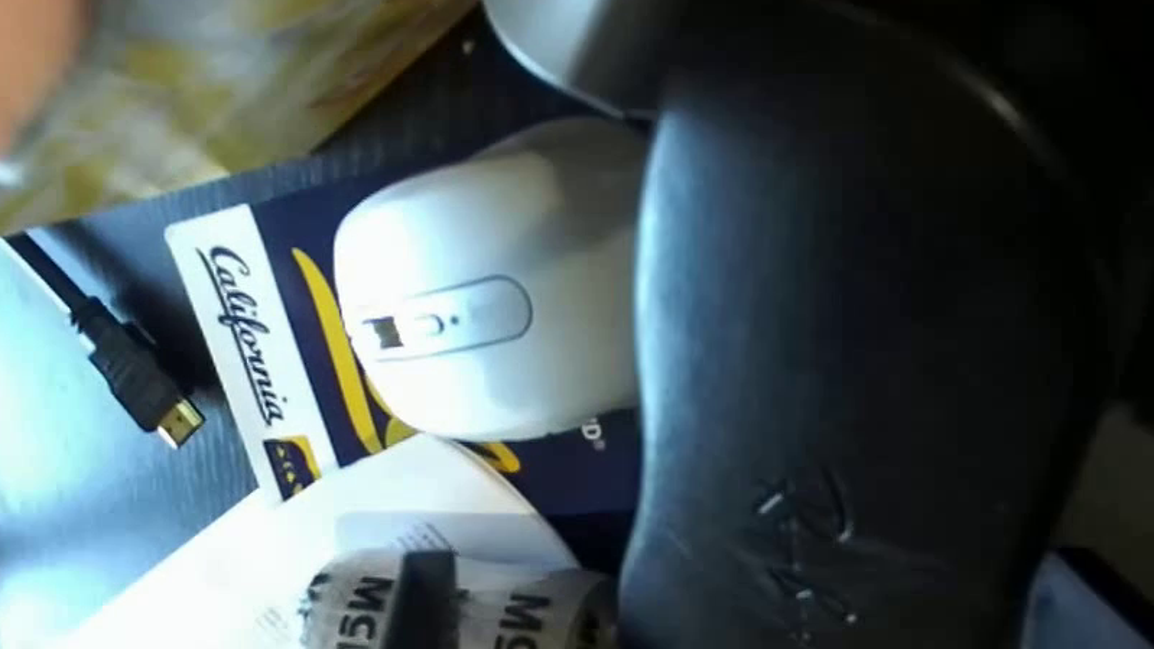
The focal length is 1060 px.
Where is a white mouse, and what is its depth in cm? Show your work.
Location: (487, 249)
Edges: (490, 148), (490, 440)
Size in the image = 440 − 148 = 292 px
Real size ≈ 5.9 cm
Distance from the camera = focal length × real size ÷ size in the image = 1060 × 5.9 ÷ 292 = 21.4 cm
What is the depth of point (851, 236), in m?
0.13
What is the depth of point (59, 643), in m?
0.40
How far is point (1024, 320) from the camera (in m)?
0.13
